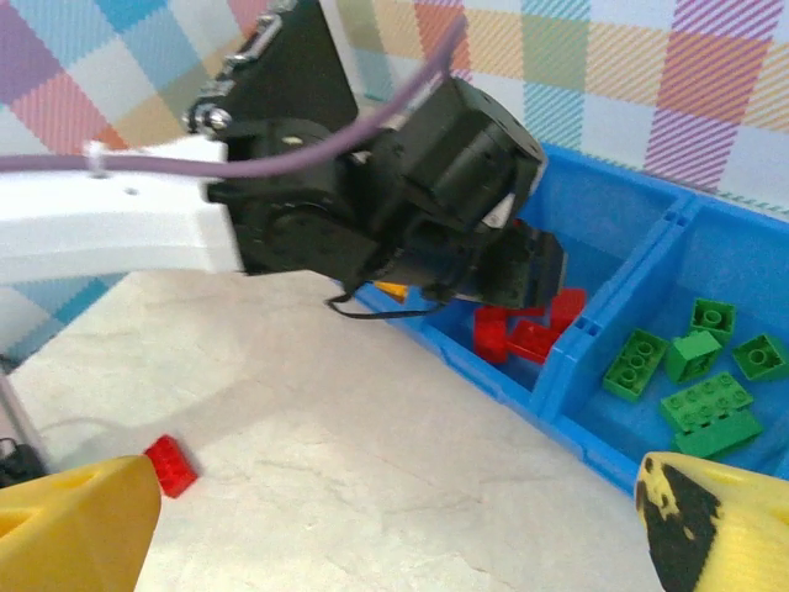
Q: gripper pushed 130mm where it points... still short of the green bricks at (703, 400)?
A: Yes.
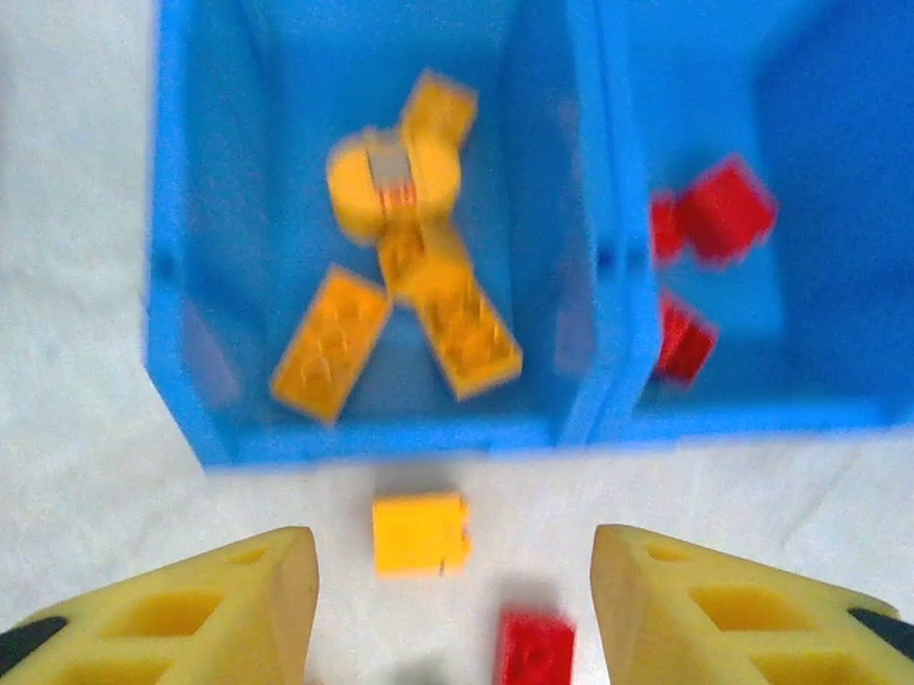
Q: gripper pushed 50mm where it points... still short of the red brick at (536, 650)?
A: Yes.
